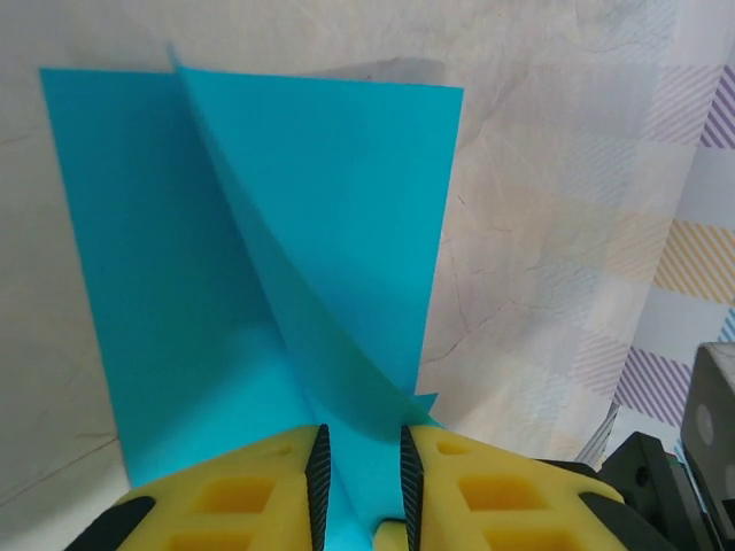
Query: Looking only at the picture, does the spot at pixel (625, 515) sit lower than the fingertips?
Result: yes
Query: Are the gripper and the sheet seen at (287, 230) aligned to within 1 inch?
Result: no
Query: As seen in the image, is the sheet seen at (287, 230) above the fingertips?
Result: yes
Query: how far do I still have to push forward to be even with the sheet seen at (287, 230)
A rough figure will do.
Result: approx. 1 inch
